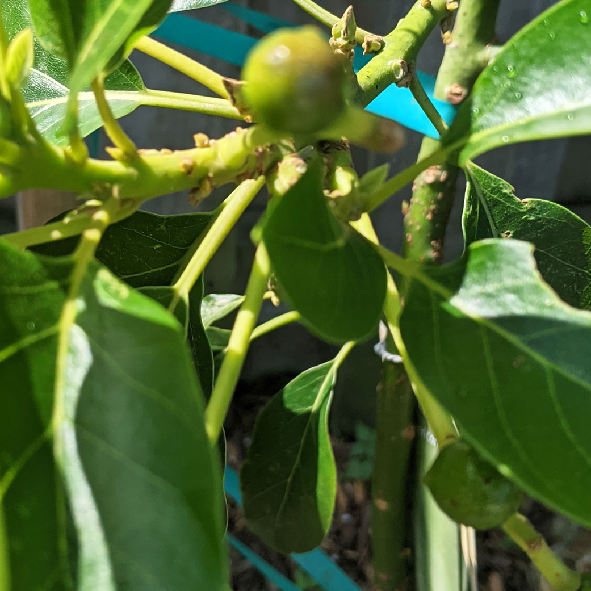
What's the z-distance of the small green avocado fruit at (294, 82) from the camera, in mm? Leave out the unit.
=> 205
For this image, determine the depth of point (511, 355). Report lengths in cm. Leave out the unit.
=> 23.2
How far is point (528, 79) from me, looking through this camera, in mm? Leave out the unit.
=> 235
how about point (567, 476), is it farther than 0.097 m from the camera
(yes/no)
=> yes
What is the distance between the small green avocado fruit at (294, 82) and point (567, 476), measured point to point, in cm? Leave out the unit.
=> 9.8
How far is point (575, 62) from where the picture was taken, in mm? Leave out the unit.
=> 226
